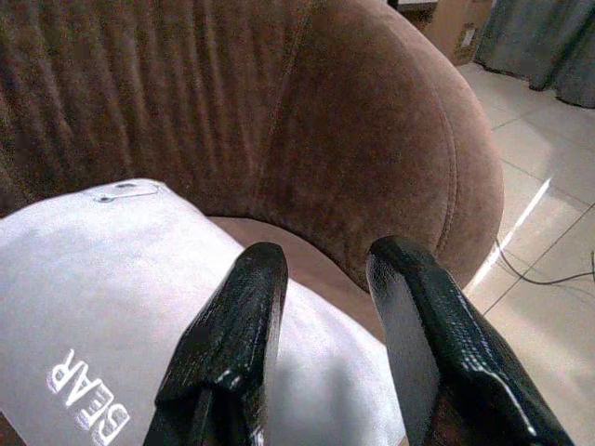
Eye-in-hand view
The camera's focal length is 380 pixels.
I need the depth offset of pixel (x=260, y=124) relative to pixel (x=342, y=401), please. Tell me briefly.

28.2 centimeters more distance.

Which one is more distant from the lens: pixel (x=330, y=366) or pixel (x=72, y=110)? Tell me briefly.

I'd go with pixel (x=72, y=110).

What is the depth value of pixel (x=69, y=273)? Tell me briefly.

That's 27.7 centimeters.

